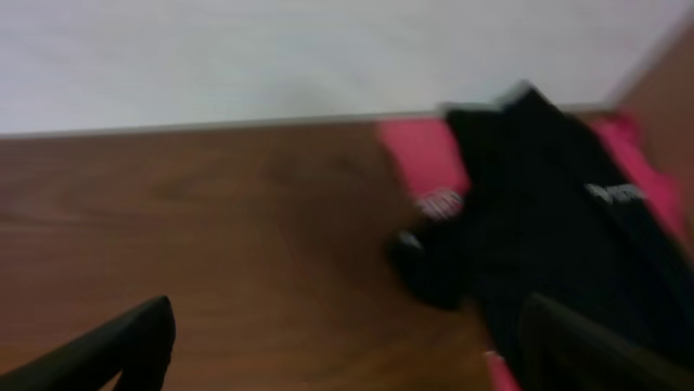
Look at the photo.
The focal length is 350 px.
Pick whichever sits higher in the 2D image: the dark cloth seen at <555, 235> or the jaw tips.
the dark cloth seen at <555, 235>
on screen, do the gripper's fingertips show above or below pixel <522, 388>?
above
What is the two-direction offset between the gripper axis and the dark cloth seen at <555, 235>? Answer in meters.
right by 0.258 meters, down by 0.153 meters
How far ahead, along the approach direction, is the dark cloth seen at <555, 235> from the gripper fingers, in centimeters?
around 29.9 centimeters
